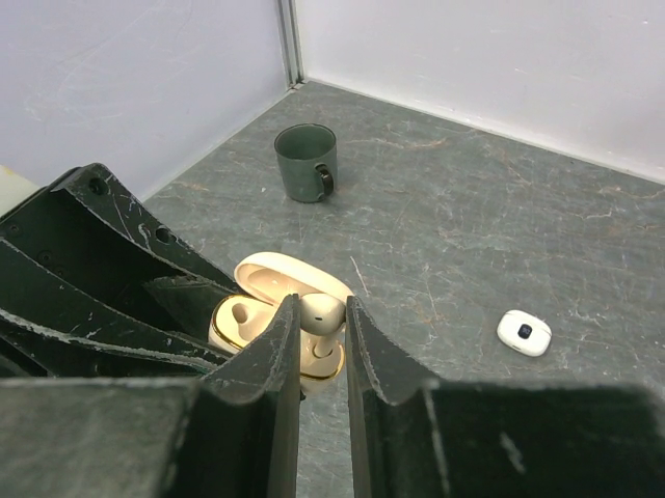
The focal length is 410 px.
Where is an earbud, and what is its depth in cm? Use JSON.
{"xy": [322, 311], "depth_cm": 14.8}
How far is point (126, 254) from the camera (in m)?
0.174
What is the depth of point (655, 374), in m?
0.426
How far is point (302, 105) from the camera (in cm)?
81.8
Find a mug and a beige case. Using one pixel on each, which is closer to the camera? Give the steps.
Mug: at (306, 147), depth ≈ 62.1 cm
Beige case: at (271, 275), depth ≈ 16.2 cm
Compare the depths: 16.2 < 62.1
Answer: beige case
